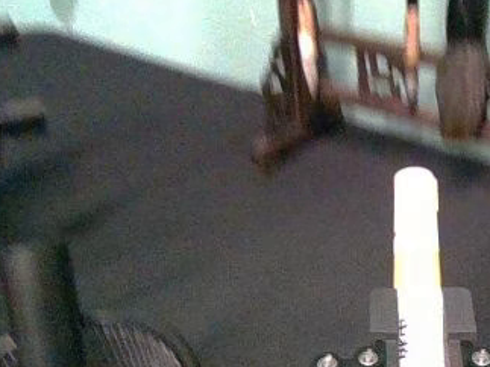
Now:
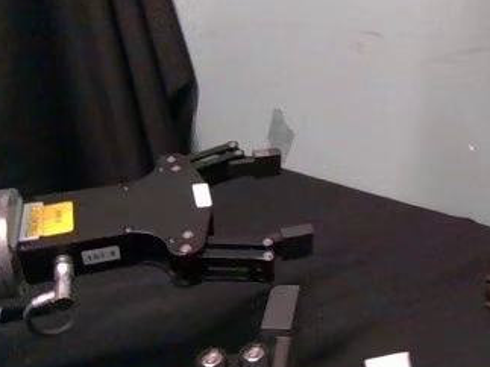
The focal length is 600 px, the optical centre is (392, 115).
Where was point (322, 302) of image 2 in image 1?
[91, 172]
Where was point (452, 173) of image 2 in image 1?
[237, 41]
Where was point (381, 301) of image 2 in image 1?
[152, 168]
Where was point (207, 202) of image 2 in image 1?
out of view
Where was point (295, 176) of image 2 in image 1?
[80, 40]
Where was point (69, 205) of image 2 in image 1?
out of view
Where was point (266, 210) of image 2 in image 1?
[42, 77]
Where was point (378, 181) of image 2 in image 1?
[166, 47]
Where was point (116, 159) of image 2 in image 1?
out of view
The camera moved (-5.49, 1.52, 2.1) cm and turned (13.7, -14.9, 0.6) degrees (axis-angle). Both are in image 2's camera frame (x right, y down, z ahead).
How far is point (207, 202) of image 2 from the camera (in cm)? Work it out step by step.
Match in image 1: out of view, so can't triangulate
Depth by eye: about 33.2 cm
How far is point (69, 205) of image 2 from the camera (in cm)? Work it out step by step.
Match in image 1: out of view, so can't triangulate
Depth by eye: about 32.5 cm
